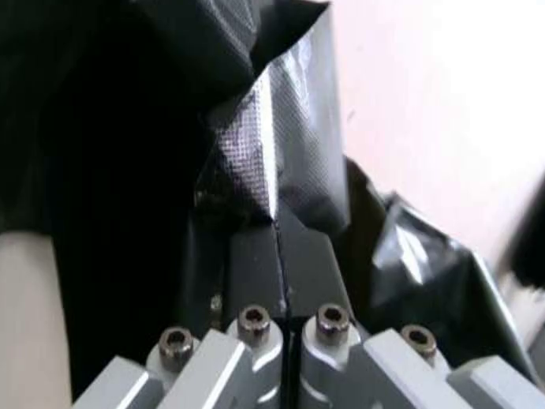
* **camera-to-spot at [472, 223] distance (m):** 0.91
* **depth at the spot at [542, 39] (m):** 0.77
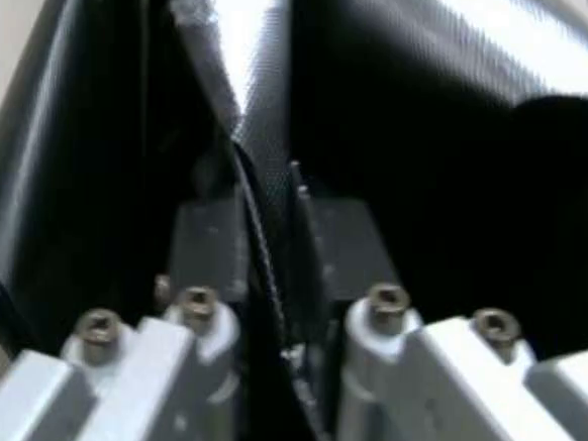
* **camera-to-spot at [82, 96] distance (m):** 0.17
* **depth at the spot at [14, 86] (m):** 0.16
